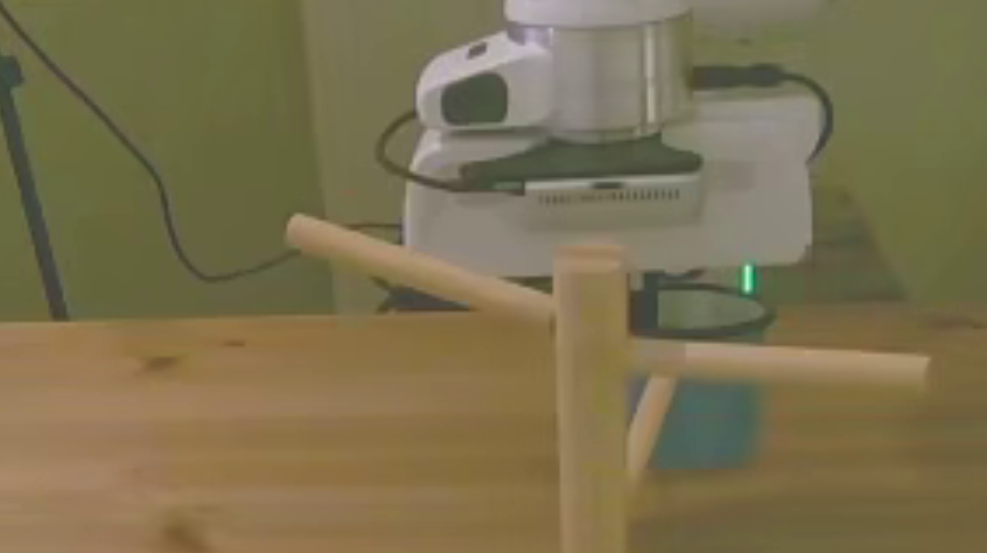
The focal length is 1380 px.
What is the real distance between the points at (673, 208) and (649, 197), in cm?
1.3
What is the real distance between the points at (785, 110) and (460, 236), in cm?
16.5
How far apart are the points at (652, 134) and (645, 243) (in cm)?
5.4
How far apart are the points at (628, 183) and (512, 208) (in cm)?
5.6
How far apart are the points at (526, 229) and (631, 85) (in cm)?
9.2
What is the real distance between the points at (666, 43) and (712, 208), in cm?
8.7
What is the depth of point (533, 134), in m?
0.644
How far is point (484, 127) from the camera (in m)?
0.633
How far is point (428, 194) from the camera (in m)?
0.662
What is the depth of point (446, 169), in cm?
65.7
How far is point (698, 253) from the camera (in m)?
0.671
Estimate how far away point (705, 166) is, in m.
0.653
